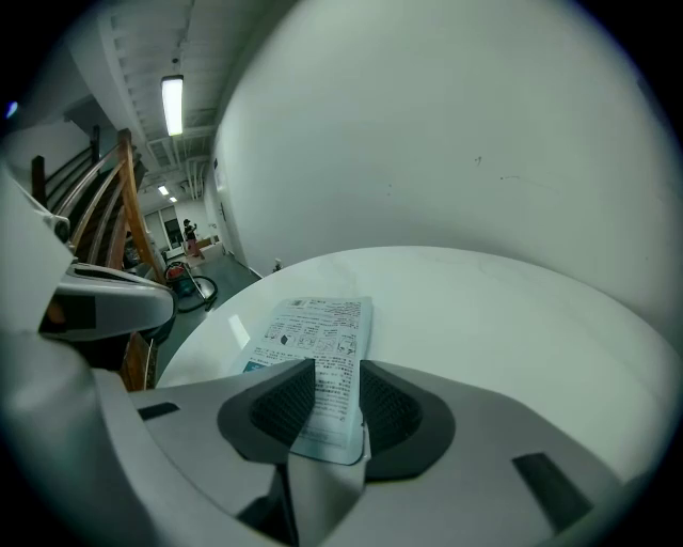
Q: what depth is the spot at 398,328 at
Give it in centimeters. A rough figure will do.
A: 15 centimeters
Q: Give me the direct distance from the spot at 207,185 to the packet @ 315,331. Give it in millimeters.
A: 4762 millimeters
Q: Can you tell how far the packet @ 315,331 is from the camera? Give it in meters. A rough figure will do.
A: 0.16 meters
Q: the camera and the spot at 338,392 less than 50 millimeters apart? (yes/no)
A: No
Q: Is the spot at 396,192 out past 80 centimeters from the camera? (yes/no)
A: No
